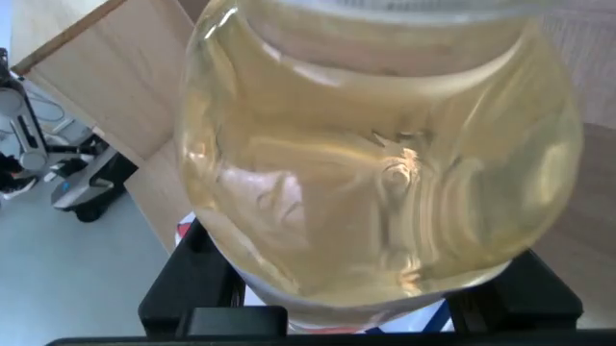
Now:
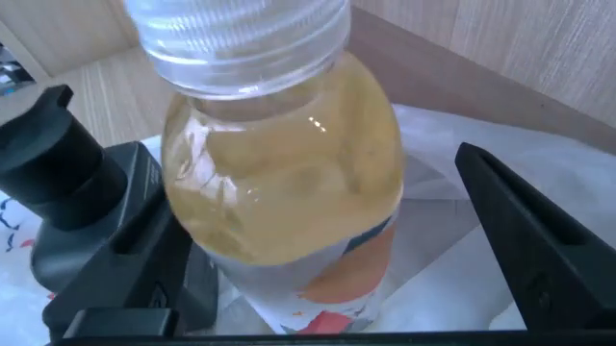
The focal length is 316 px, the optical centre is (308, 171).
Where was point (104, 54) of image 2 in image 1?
[169, 137]
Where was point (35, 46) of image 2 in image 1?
[133, 147]
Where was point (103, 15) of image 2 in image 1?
[164, 115]
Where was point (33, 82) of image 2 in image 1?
[137, 168]
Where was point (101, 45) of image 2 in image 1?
[166, 133]
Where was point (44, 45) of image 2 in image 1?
[137, 145]
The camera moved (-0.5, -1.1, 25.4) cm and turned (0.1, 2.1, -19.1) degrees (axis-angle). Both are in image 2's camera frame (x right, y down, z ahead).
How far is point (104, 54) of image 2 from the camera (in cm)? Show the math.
Same point in image 1: (169, 137)
Lens distortion: small
With the camera's turn undone = (169, 137) rotated by (-0.1, -2.1, 19.1) degrees = (174, 91)
Parallax in x = 174 − 104 = 70 px
Pixels from centre = 174 − 308 = -134 px
Depth = (focal length × move right − pixels from centre × move ahead) / parallax = (316 × (-0.5) − (-134) × 25.4) / 70 = (-158 − (-3403.6)) / 70 = 3245.6 / 70 = 46.4 cm
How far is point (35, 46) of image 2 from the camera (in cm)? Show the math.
Same point in image 1: (133, 147)
Lens distortion: small
With the camera's turn undone = (133, 147) rotated by (-0.1, -2.1, 19.1) degrees = (136, 88)
Parallax in x = 136 − 35 = 101 px
Pixels from centre = 136 − 308 = -172 px
Depth = (focal length × move right − pixels from centre × move ahead) / parallax = (316 × (-0.5) − (-172) × 25.4) / 101 = (-158 − (-4368.8)) / 101 = 4210.8 / 101 = 41.7 cm
